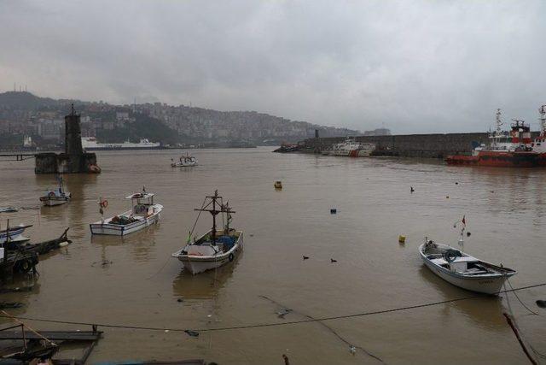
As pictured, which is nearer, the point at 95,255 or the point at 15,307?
the point at 15,307

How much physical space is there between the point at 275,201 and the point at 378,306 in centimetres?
2171

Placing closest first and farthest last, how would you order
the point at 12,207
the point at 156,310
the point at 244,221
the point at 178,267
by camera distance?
the point at 156,310 < the point at 178,267 < the point at 244,221 < the point at 12,207

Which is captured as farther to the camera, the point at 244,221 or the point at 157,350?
the point at 244,221

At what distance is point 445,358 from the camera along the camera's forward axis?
9.84 m

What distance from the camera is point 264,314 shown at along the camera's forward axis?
39.8 feet

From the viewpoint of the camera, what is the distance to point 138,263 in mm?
17172

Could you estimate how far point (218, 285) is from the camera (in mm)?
14570

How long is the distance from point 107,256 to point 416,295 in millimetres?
12590

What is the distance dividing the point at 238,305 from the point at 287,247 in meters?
6.80

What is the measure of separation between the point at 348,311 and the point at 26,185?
4989 centimetres

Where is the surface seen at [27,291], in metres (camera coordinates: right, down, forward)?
(-8.07, 3.59, 13.98)

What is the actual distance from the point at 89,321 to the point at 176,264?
209 inches

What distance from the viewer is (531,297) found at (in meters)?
13.2

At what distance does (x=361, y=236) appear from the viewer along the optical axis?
21469mm

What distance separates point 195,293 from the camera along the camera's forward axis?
13844 millimetres

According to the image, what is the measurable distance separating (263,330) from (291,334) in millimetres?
776

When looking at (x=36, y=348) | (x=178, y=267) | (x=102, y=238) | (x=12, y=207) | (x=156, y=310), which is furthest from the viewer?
(x=12, y=207)

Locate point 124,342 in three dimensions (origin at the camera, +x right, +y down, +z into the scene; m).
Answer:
(-3.64, 3.93, 10.47)

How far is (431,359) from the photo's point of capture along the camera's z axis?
32.1ft

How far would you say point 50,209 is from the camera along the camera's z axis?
3153 centimetres

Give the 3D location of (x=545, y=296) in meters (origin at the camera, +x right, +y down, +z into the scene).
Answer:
(8.53, 3.55, 13.31)

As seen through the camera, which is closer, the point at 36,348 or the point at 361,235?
the point at 36,348
